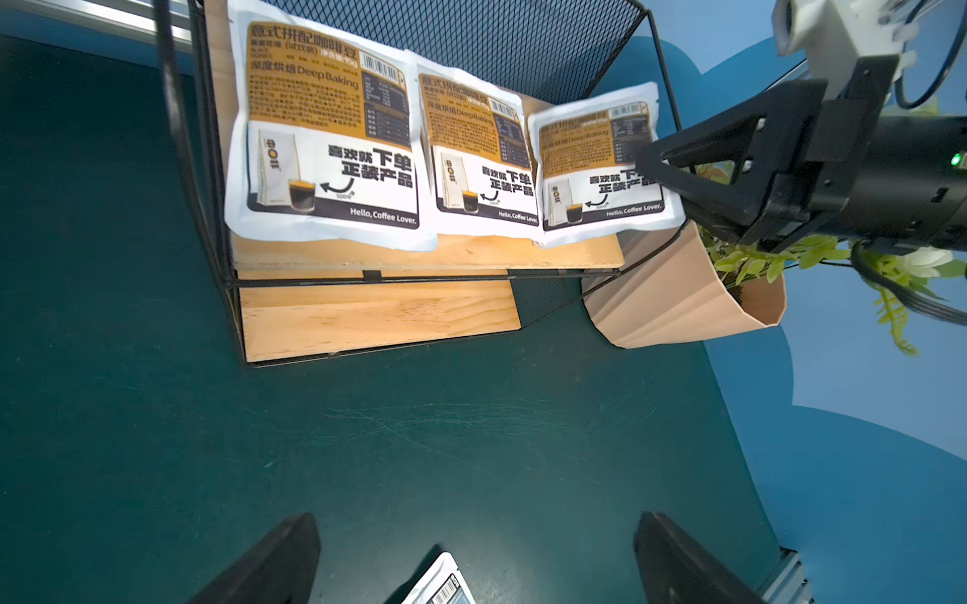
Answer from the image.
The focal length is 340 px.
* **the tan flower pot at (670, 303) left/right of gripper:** right
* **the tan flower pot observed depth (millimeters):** 380
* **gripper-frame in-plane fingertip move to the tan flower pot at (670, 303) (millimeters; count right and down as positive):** 215, 75
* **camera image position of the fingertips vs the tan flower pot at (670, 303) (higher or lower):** lower
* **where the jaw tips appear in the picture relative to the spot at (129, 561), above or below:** above
